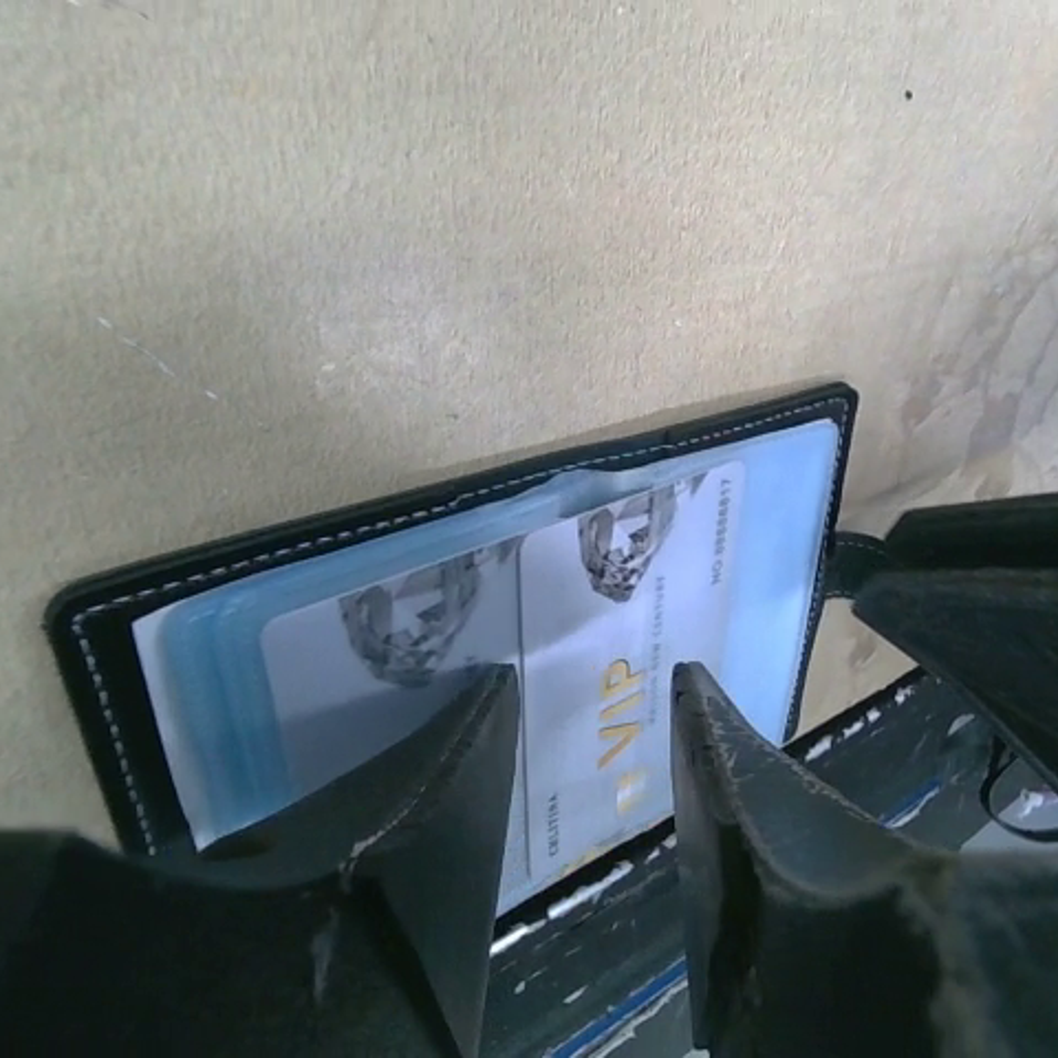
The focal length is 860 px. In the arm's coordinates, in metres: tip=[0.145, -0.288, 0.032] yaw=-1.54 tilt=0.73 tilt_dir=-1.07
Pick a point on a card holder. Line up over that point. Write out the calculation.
Card holder: at (201, 607)
Spot straight below the gripper: (551, 644)
Error right in the image ~ -0.053 m
Error up in the image ~ 0.029 m
Image right, in the arm's axes = (cos(yaw), sin(yaw)) = (cos(-1.54), sin(-1.54)) = (0.031, -1.000)
Image up, in the arm's axes = (-sin(yaw), cos(yaw)) = (1.000, 0.031)
Move = error right * image right + error up * image up = -0.053 * (0.031, -1.000) + 0.029 * (1.000, 0.031) = (0.027, 0.054) m
Goal = tip + move = (0.145, -0.288) + (0.027, 0.054) = (0.172, -0.234) m
Length of the move = sqrt(0.027**2 + 0.054**2) = 0.060 m
Lined up to begin with (within 0.02 m)? 0.060 >= 0.02, so no
